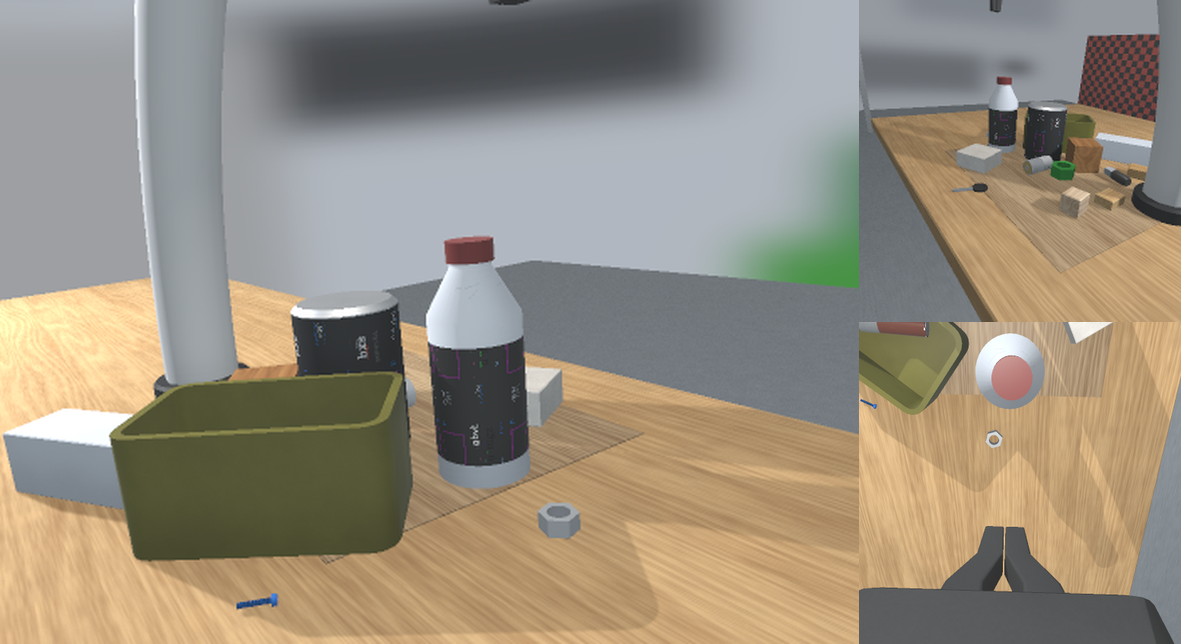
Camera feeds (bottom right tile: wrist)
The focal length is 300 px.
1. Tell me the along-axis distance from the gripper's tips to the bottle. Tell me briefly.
Looking down the gripper's axis, the fingertips are behind the bottle by 4.8 in.
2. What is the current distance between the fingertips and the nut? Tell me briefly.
The distance from the fingertips to the nut is 10.4 in.
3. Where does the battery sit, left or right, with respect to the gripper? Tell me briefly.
Horizontally, the battery is offset from the gripper to the left.
